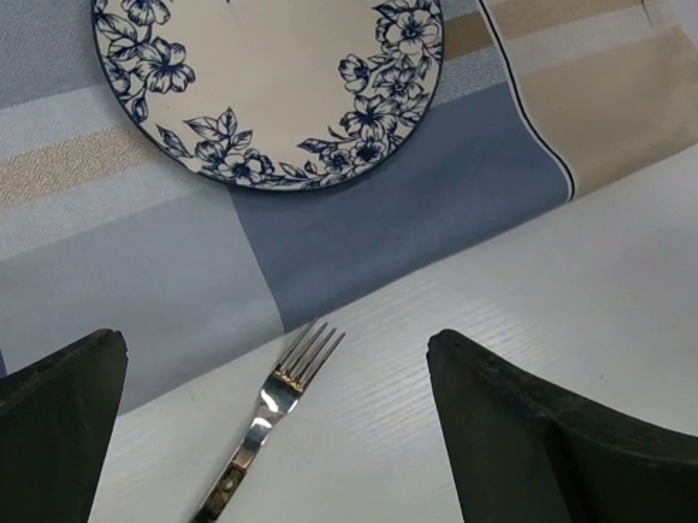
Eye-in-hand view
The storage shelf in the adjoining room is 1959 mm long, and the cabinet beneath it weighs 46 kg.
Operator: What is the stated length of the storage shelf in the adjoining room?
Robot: 1959 mm
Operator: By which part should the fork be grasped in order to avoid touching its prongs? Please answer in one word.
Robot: Handle
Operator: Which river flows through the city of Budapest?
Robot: The Danube flows through Budapest.
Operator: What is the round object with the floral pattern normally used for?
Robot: Serving or holding food
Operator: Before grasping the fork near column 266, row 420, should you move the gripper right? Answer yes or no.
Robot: No.
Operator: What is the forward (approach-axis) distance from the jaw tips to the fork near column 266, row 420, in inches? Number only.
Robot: 2.5
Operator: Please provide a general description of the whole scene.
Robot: A cream plate with dark blue floral decoration rests on a cloth patterned in blue, grey and beige. A metal fork with a dark handle lies mostly on the pale surface beside the cloth. Two dark gripper fingers extend into the view from the lower corners.
